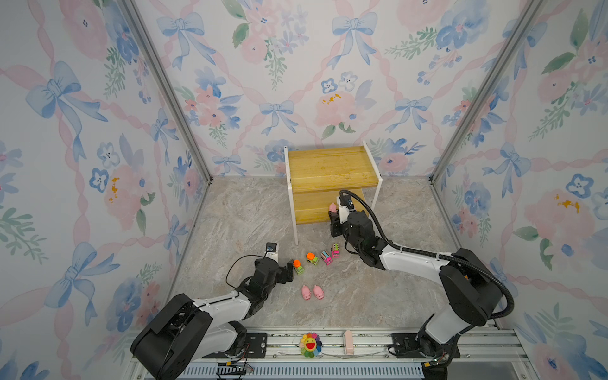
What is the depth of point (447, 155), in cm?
111.2
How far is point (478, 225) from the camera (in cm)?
94.8
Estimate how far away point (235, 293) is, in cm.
62.9
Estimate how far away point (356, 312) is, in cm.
82.7
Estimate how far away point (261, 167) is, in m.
1.216
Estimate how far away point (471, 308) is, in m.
0.455
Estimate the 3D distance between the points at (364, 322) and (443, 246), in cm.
46.6
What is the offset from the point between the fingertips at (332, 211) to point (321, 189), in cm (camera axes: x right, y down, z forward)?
-4.9, -7.5, -14.4
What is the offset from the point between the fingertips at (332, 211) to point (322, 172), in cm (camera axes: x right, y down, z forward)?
-4.4, -13.4, -9.9
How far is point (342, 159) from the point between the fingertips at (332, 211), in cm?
19.3
